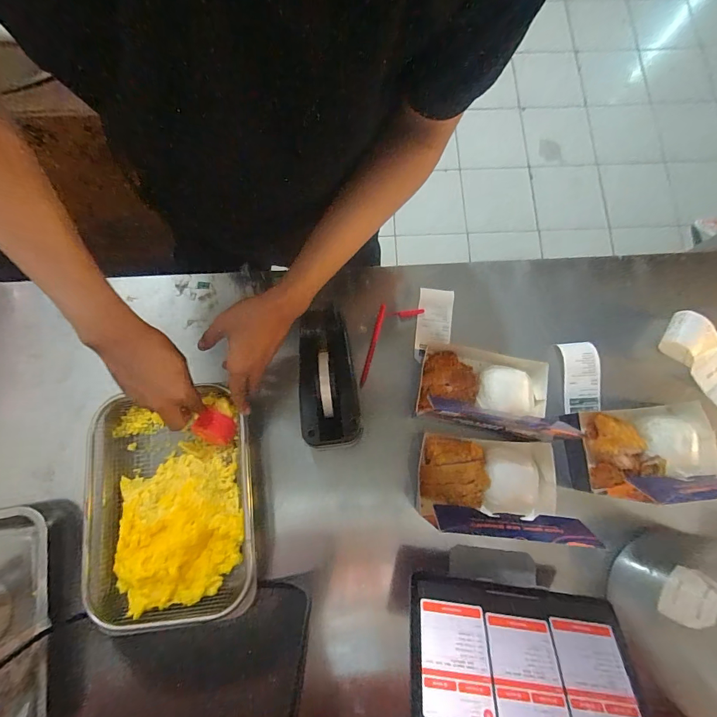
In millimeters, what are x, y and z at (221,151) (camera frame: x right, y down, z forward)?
(-189, -286, 520)

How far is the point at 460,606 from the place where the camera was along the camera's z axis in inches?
17.74

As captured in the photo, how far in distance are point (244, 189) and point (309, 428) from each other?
0.363 meters

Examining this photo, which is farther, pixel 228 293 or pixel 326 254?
pixel 228 293

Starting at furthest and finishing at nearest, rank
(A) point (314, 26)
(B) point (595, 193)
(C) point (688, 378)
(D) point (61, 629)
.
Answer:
(B) point (595, 193) → (C) point (688, 378) → (D) point (61, 629) → (A) point (314, 26)

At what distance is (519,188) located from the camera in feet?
5.198

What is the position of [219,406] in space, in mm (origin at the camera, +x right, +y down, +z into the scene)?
(-195, 67, 530)

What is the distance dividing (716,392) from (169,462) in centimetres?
82.5

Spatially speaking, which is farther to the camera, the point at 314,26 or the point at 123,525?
the point at 123,525

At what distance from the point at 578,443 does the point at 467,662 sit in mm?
313

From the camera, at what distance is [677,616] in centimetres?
40.8

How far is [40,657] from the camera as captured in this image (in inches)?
18.21

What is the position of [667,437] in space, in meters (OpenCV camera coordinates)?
(0.427, 0.109, 0.520)

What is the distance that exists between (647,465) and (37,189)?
77.1 centimetres

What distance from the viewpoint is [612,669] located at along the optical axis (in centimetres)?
41.6

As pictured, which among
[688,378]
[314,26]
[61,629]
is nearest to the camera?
[314,26]

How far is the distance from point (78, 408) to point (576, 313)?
2.616 ft

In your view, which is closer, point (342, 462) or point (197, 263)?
point (197, 263)

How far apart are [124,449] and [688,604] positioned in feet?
2.320

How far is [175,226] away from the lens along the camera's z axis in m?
0.567

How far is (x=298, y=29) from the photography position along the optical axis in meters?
0.409

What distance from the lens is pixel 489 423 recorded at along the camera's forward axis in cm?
46.1

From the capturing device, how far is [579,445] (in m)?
0.534
